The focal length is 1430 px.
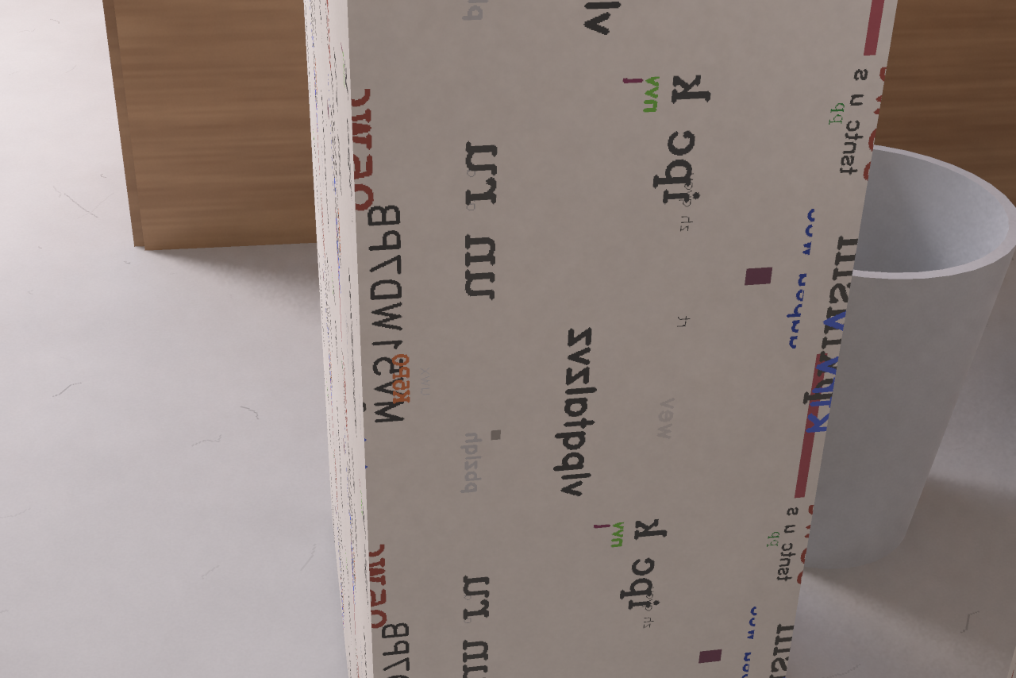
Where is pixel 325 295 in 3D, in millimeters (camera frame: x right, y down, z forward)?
(-39, -9, 308)

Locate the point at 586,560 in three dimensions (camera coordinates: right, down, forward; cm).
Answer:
(1.1, 3.1, 19.9)

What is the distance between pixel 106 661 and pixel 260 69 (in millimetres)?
225

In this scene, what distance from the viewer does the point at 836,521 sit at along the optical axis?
1.189ft

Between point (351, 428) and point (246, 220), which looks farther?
point (246, 220)

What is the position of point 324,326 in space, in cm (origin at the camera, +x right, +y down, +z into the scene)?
(-4.3, -0.3, 33.1)

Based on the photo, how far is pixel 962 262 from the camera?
36.6cm

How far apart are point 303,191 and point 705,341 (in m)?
0.35

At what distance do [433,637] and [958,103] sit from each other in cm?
39.8

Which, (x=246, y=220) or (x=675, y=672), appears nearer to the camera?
(x=675, y=672)

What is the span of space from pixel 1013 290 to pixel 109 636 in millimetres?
330

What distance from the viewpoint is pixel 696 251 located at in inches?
6.91

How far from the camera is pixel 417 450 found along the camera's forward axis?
0.604ft

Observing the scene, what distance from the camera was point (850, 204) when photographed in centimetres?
17.6

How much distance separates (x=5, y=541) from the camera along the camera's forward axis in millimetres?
376

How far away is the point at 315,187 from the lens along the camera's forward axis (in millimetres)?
323

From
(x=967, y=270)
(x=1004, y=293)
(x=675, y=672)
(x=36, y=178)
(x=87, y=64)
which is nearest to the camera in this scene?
(x=675, y=672)

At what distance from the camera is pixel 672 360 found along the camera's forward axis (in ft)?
0.60

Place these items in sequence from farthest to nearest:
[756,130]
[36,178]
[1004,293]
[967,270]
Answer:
[36,178] > [1004,293] > [967,270] > [756,130]

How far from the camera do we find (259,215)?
516 millimetres

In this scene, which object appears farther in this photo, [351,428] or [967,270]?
[967,270]

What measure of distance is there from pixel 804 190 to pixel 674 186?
17mm

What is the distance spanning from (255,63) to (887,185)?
22.2 cm
